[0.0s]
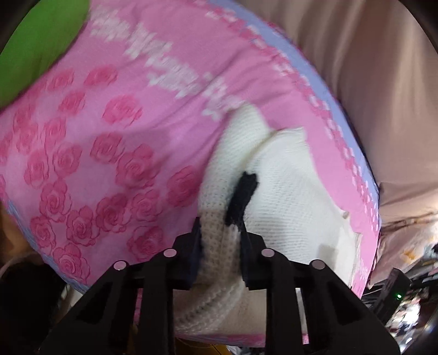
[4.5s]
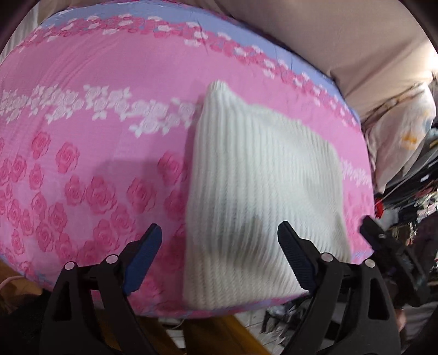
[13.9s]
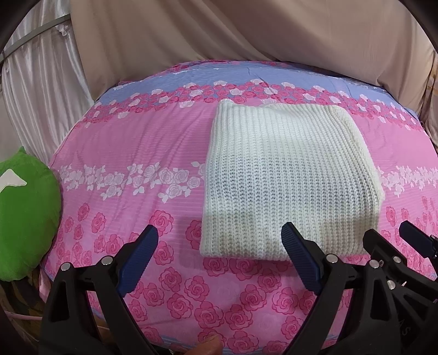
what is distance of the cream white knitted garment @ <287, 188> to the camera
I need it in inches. 7.1
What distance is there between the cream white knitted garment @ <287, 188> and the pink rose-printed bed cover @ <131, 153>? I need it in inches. 11.8
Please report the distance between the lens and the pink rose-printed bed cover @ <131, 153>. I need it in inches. 12.4
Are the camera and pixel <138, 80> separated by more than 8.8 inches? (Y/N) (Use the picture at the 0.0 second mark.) N
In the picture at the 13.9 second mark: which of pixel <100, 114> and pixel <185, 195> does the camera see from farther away pixel <100, 114>
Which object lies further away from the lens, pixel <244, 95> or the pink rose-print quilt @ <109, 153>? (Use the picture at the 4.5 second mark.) pixel <244, 95>
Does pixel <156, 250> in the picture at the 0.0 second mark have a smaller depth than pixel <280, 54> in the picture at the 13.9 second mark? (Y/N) Y
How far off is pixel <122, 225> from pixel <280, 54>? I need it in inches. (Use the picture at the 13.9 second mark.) 28.0
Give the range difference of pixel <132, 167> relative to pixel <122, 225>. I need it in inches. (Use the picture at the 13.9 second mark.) 2.4
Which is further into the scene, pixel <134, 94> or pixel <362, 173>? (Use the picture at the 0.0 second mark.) pixel <362, 173>
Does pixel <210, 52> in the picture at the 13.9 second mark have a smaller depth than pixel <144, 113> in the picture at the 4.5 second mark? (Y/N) N
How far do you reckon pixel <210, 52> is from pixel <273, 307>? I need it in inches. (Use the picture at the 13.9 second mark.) 30.3
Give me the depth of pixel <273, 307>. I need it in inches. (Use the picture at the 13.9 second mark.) 5.9
